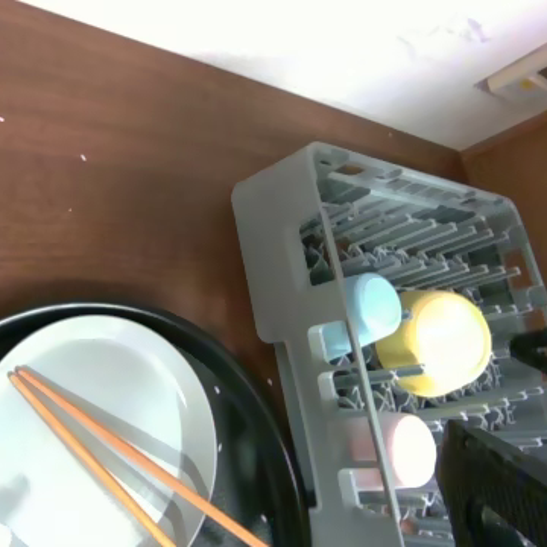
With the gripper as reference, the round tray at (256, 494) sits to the right.
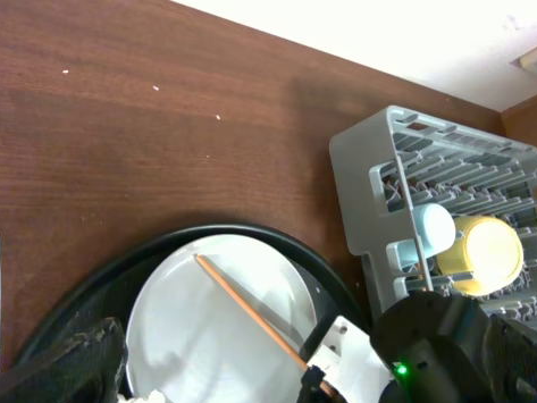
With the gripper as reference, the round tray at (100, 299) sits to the left.
